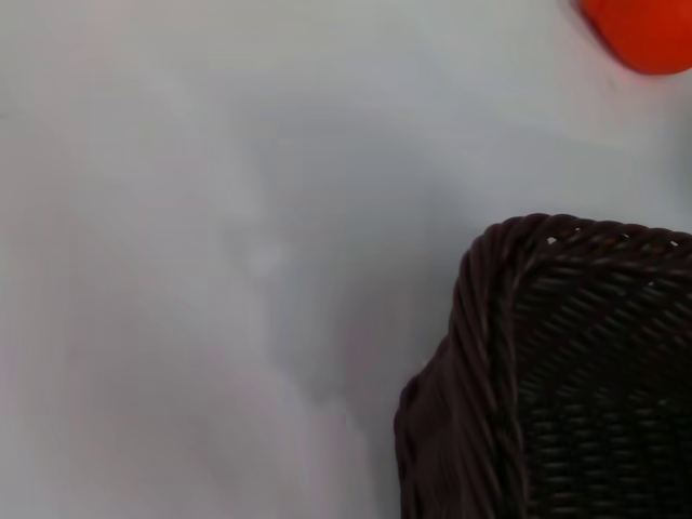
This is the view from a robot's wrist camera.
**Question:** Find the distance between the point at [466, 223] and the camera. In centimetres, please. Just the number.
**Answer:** 27.6

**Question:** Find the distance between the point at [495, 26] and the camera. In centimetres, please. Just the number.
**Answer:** 31.8

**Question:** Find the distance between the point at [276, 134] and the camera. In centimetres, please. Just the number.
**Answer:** 26.1

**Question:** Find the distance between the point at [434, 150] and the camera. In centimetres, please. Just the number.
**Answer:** 28.3

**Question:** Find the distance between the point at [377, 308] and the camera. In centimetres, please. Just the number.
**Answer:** 25.0

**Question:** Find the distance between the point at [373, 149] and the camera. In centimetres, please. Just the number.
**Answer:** 27.3

